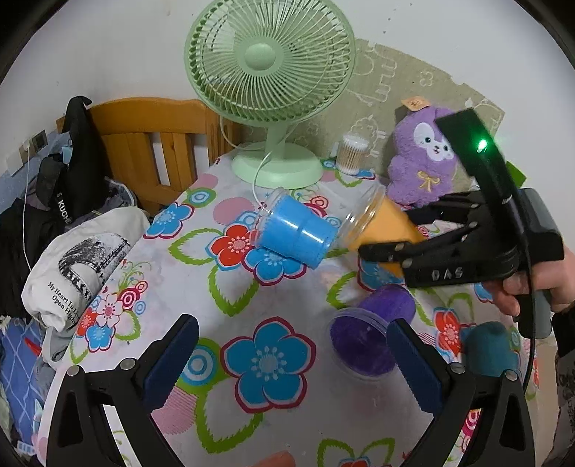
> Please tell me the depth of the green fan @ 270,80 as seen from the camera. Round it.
22 cm
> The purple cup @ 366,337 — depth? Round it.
19 cm
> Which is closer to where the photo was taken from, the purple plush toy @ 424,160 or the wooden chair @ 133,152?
the purple plush toy
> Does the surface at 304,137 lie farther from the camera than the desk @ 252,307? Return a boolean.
true
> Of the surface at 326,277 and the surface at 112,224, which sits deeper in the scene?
the surface at 112,224
